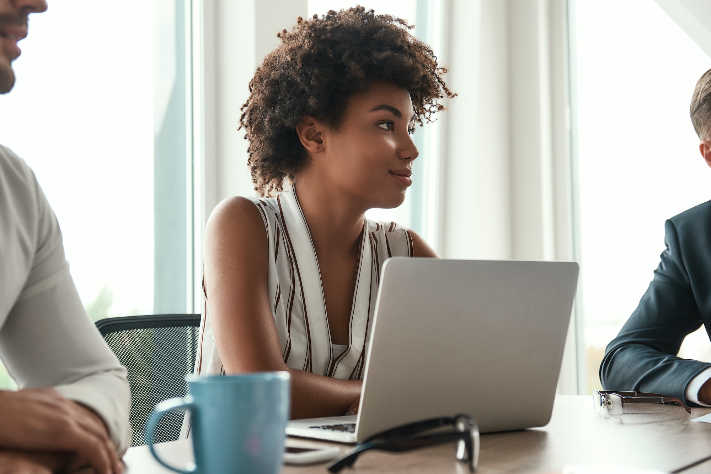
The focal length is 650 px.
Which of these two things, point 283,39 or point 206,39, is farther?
point 206,39

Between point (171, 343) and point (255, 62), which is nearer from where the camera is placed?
point (171, 343)

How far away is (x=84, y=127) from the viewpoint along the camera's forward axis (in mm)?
2010

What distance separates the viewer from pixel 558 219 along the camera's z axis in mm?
3443

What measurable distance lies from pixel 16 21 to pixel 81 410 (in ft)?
1.91

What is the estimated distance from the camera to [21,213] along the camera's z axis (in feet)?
3.11

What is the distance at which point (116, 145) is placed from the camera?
2.09 metres

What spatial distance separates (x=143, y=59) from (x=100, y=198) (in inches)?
19.6

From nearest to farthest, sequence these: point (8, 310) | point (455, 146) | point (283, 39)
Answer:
1. point (8, 310)
2. point (283, 39)
3. point (455, 146)

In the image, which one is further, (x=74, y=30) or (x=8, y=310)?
(x=74, y=30)

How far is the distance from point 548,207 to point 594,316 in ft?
2.01

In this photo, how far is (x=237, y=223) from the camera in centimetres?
146

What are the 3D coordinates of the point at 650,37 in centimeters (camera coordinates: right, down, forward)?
(148, -101, 327)

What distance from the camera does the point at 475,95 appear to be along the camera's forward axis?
322 cm

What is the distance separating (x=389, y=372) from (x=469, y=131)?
255 cm

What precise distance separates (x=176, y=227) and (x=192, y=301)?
27cm

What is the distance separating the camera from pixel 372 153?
1560 mm

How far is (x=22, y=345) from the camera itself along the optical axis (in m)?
0.96

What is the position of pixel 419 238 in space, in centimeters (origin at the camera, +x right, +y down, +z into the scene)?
(18, 0, 180)

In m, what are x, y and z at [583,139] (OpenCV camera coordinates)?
(1.22, -0.52, 3.47)

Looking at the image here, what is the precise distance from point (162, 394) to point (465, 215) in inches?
82.6

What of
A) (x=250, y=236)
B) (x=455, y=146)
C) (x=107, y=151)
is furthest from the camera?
(x=455, y=146)

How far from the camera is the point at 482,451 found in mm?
842
